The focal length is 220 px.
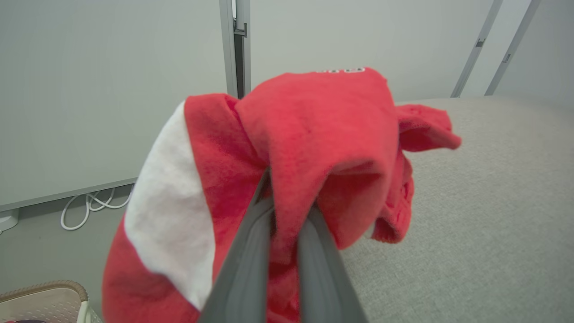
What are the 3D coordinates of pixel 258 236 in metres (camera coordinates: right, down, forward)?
(-0.008, 0.024, 0.069)

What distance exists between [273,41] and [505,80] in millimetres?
1052

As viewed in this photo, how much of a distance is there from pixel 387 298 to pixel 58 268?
2.444 ft

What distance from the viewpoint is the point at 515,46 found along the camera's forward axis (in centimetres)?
85.2

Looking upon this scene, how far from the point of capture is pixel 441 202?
0.821 ft

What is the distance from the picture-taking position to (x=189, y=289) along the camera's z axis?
96 millimetres

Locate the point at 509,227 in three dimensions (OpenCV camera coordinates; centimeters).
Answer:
(24.1, 7.3, 22.3)

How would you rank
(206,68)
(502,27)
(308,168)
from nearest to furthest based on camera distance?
(308,168)
(206,68)
(502,27)

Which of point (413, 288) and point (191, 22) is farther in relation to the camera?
point (191, 22)

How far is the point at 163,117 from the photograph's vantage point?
0.62 metres

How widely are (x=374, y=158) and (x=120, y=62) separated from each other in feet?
2.12

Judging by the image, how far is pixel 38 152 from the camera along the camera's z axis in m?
0.53

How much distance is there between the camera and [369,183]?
0.08 m

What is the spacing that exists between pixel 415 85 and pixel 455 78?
268 mm

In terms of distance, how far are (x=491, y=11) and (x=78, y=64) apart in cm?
142.8

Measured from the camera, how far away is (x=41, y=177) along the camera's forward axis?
1.845 feet

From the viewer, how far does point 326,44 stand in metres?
0.69

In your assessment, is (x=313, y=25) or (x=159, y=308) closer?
(x=159, y=308)

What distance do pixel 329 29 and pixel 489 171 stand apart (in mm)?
571

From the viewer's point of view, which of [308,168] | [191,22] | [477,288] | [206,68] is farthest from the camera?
[206,68]

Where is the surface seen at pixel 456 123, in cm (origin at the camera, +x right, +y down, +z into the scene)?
(34.8, -7.4, 43.5)

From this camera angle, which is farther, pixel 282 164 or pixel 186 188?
pixel 186 188

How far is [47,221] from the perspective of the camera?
0.62m
